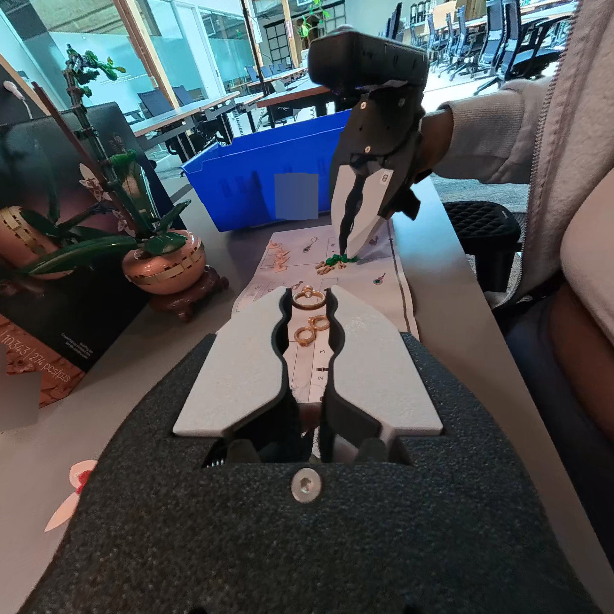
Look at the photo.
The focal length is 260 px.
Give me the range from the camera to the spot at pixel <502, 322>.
0.336 meters
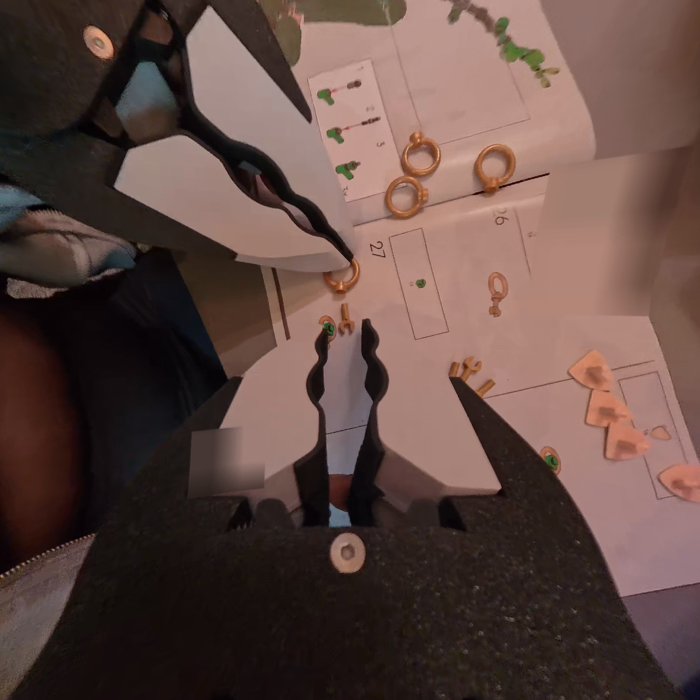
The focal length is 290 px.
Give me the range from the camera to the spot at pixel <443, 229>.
0.148 meters
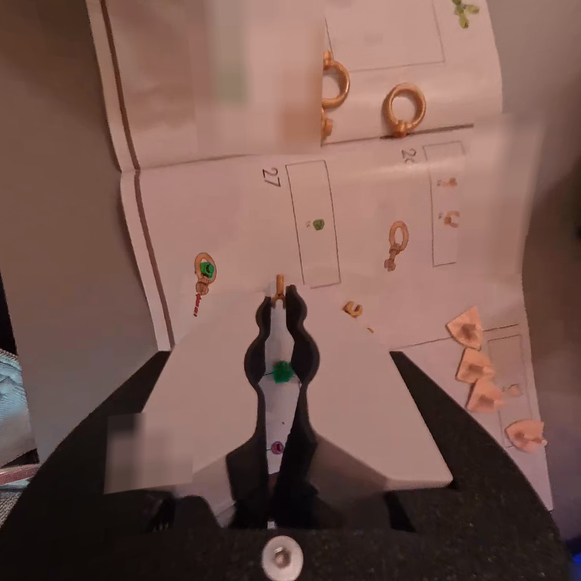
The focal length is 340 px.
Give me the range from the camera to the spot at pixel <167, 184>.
0.152 meters
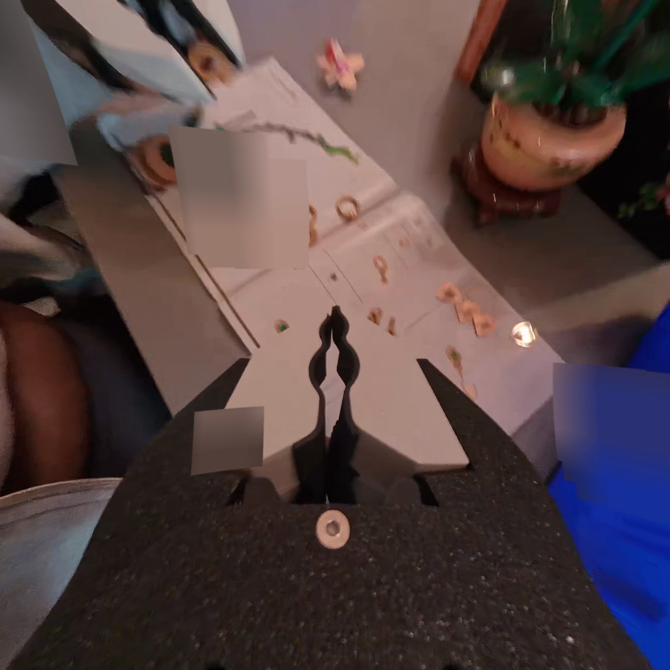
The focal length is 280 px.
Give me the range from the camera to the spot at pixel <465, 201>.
0.244 meters
